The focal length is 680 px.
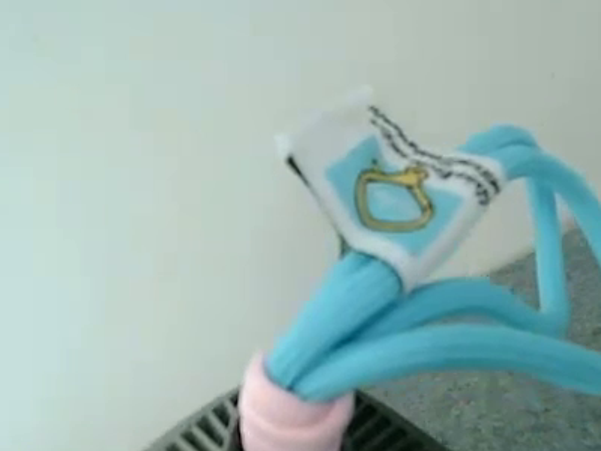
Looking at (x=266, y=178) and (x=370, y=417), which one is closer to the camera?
(x=370, y=417)

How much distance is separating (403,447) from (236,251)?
1.215 ft

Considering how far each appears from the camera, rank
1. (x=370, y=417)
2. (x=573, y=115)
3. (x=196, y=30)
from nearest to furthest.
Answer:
(x=370, y=417), (x=196, y=30), (x=573, y=115)

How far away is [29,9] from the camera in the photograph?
0.36m

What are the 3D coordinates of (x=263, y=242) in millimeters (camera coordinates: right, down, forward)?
(-25, 12, 470)

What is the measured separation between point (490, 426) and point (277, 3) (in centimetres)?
28.6

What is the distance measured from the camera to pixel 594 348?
43.3 centimetres

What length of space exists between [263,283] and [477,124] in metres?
0.19

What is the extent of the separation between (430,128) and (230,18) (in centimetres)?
15.1

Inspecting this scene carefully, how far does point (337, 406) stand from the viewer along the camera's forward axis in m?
0.10

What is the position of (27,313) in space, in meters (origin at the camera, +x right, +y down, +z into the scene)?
(-0.175, 0.057, 0.446)

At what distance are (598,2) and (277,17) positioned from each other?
0.22 m

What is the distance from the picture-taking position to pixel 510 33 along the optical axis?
44.0 centimetres

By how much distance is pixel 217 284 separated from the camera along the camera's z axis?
0.48 metres

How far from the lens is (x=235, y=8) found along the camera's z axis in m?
0.39

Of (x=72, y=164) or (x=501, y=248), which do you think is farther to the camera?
(x=501, y=248)

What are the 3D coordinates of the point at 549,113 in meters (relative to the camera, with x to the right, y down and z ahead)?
(0.176, -0.079, 0.479)

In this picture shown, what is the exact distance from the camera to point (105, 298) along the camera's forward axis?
45.7 centimetres

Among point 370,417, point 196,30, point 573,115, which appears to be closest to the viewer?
point 370,417

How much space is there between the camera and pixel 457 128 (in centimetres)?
46.4

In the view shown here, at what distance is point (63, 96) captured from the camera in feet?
1.26

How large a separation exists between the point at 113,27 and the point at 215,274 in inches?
6.76

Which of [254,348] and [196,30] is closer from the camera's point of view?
[196,30]
